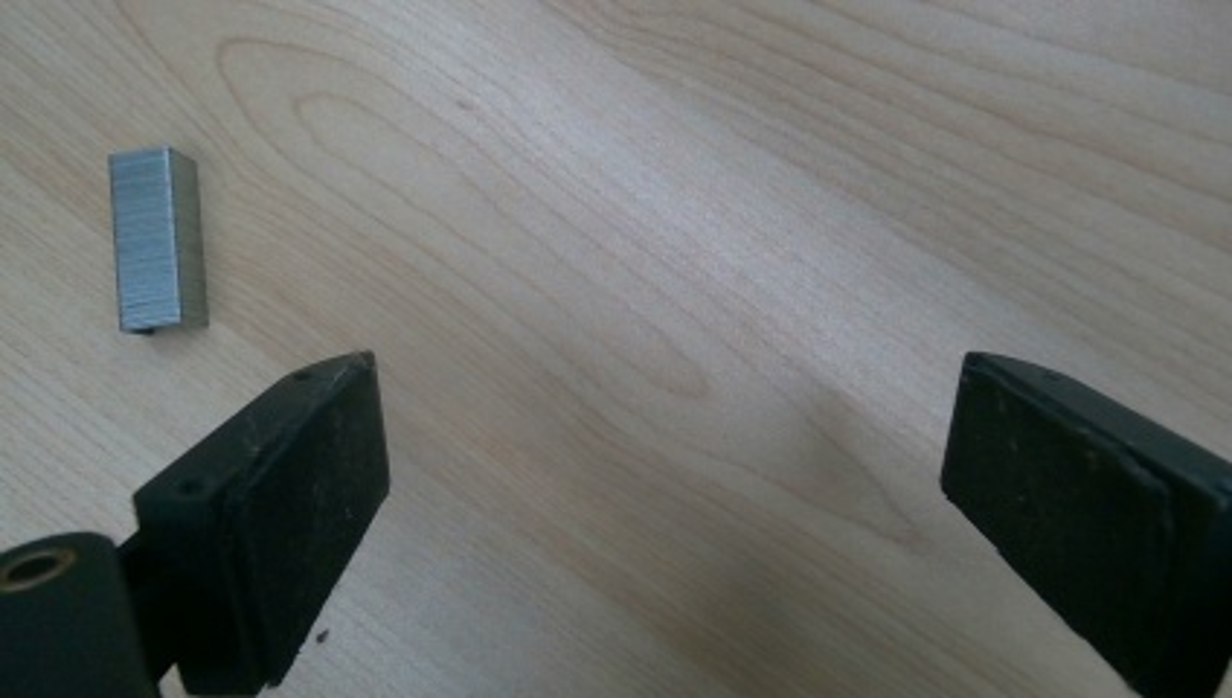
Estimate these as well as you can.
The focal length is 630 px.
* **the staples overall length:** 4 centimeters
